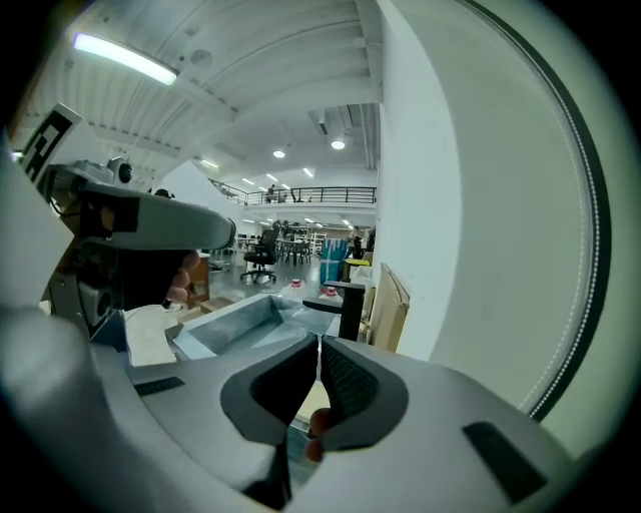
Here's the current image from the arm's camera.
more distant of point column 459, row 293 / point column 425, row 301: Point column 425, row 301.
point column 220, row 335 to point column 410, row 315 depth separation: 26.8 cm.
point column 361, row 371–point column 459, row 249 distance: 10.2 cm.
